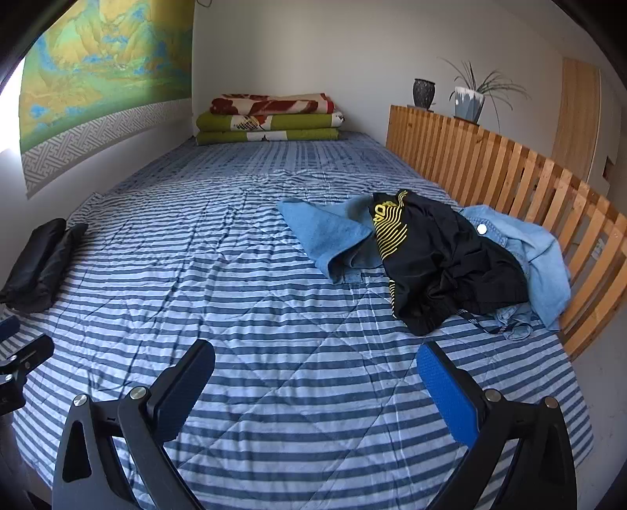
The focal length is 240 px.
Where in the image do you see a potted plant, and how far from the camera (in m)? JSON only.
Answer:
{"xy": [470, 98], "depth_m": 0.610}

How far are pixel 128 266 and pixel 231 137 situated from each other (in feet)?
3.81

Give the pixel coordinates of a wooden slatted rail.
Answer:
(521, 188)

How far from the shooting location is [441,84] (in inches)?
51.56

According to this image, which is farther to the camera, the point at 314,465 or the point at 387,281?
the point at 387,281

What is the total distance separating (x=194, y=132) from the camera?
1551 mm

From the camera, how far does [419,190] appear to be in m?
0.70

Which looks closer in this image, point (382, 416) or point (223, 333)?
point (382, 416)

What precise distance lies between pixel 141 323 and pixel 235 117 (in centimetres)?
130.8

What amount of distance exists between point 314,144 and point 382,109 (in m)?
0.83

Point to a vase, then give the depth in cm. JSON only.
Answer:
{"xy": [423, 92], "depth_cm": 92.0}

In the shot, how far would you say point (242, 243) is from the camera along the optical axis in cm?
43.9

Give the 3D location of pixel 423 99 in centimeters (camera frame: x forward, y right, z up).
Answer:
(94.9, 58.2, 92.2)

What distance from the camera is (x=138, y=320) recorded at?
292 mm

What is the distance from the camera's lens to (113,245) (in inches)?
17.01

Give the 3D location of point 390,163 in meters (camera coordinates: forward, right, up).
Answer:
(0.970, 0.341, 0.487)

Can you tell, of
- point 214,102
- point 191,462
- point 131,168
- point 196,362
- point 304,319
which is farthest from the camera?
point 214,102

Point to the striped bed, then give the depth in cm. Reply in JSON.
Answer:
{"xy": [243, 314], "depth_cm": 31.9}

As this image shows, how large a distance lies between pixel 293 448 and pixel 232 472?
6.8cm

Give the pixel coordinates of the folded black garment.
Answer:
(37, 263)

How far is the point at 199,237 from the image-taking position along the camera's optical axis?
0.46 m

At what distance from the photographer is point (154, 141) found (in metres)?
1.05
